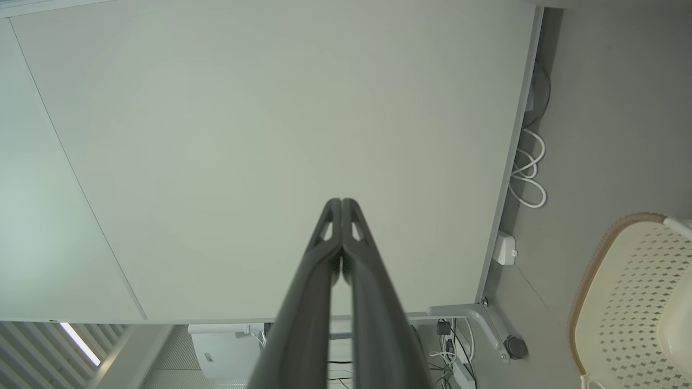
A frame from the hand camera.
Hey, which is nearer the camera, the spot at (291, 266) or the spot at (243, 354)? Answer: The spot at (291, 266), I think.
Work out how far the spot at (443, 249) is from the camera's viewpoint. In metres, please. Answer: Its depth is about 0.804 meters.
Find the depth of the spot at (463, 358). In metres, please. Answer: It's roughly 1.180 meters from the lens.
Tell which is farther away: the spot at (221, 274) or the spot at (461, 332). Answer: The spot at (461, 332) lies farther out.
Give the depth of the spot at (270, 312) relative to the camera. In metres, please. Answer: The spot at (270, 312) sits about 0.907 meters away.
Measure the spot at (243, 354) to the spot at (221, 274), straight line. In metres, please. Answer: About 0.586 meters.
